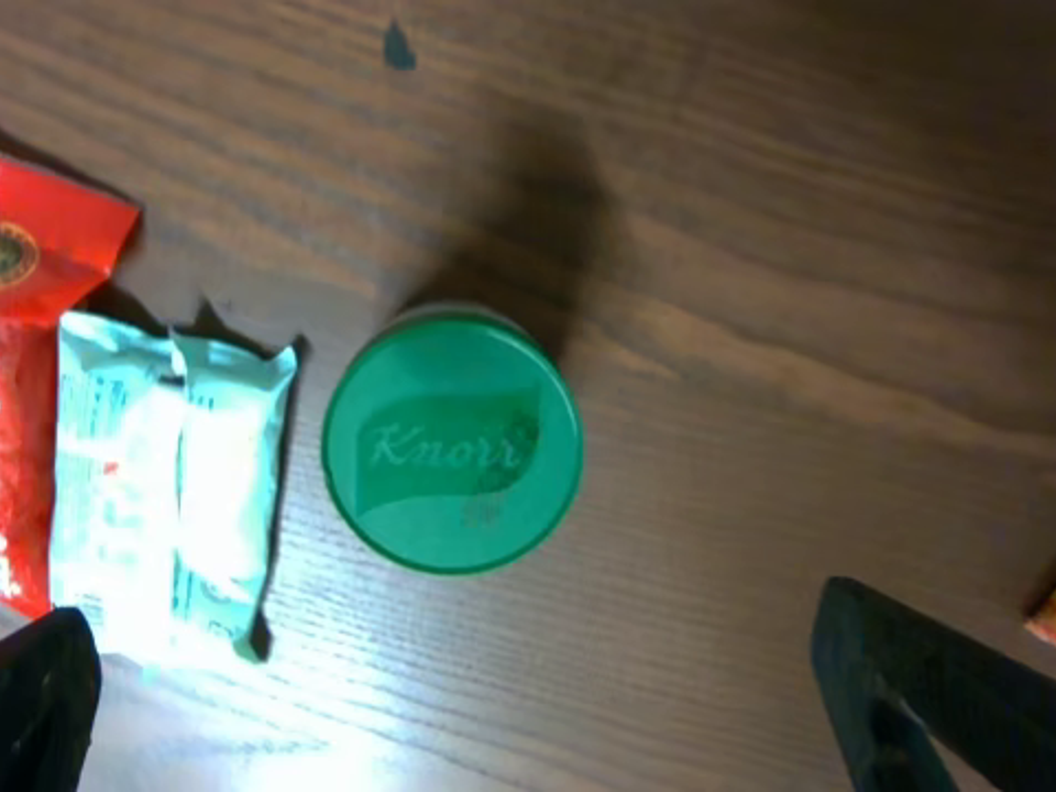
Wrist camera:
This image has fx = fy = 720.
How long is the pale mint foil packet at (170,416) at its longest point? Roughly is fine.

Approximately 122 mm

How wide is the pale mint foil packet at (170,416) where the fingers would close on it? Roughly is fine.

Approximately 72 mm

